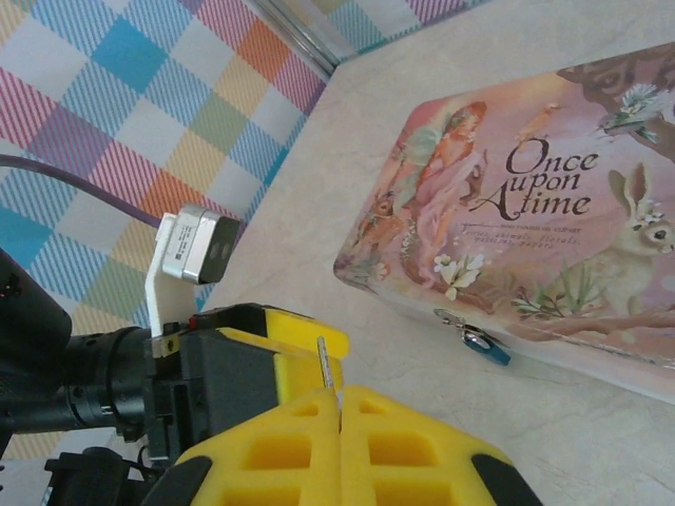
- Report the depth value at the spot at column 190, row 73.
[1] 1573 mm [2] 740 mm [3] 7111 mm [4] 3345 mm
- 2
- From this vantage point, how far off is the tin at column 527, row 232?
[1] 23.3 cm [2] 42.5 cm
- 1
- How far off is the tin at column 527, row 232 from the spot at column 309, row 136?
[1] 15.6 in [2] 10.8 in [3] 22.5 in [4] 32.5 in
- 3
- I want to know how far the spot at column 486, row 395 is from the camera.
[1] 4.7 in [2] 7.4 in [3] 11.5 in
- 3
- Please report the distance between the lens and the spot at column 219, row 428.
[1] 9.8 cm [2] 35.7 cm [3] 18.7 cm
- 3
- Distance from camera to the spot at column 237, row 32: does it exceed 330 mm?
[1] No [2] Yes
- 2
